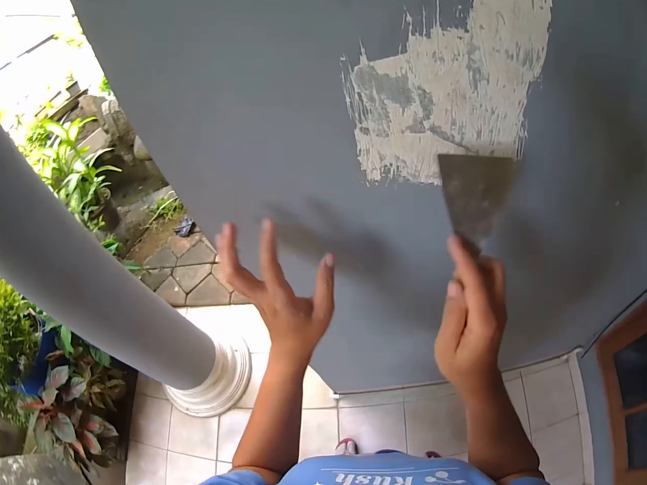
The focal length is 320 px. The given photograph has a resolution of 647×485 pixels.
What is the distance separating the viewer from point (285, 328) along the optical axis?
316mm

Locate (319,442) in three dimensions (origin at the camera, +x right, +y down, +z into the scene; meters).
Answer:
(-0.012, 0.881, 1.178)

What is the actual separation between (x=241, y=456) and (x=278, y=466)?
0.176 ft

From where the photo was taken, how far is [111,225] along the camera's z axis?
2049 millimetres

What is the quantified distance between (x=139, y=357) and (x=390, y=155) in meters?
1.224

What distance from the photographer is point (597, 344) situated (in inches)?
35.12

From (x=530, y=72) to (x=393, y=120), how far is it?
13.9 centimetres

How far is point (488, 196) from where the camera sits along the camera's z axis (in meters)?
0.242

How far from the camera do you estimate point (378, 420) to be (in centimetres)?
121.0

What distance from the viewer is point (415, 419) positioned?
117.9cm

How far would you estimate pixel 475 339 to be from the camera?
23.8 cm

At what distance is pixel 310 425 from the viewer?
1.245m

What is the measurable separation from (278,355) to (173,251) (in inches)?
74.17

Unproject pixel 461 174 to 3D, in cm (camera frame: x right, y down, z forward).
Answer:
(11.5, -5.5, 24.1)

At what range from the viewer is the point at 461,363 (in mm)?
247

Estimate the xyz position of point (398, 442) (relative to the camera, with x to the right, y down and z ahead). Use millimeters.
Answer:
(322, 857, 1118)
